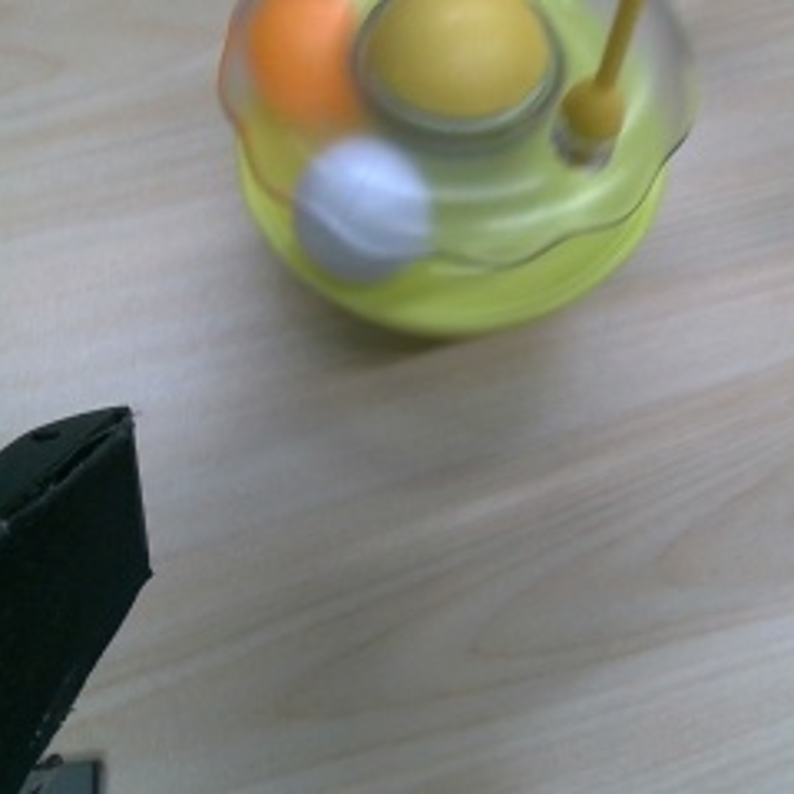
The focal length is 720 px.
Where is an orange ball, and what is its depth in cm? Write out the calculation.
Location: (299, 57)
Opposite edges: (249, 67), (349, 67)
Size in pixels = 349 − 249 = 100 px
Physical size ≈ 1.8 cm
Depth = focal length × physical size / size in pixels = 720 × 1.8 / 100 = 13.0 cm
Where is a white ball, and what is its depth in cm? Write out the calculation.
Location: (365, 203)
Opposite edges: (332, 147), (393, 268)
Size in pixels = √((393 − 332)² + (268 − 147)²) = 136 px
Physical size ≈ 2.3 cm
Depth = focal length × physical size / size in pixels = 720 × 2.3 / 136 = 12.2 cm
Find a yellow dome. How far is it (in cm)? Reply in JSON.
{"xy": [458, 57], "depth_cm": 12.2}
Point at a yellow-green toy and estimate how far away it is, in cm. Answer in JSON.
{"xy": [454, 157], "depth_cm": 12.0}
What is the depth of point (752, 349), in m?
0.181
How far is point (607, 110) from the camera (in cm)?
12.3
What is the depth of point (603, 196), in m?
0.124
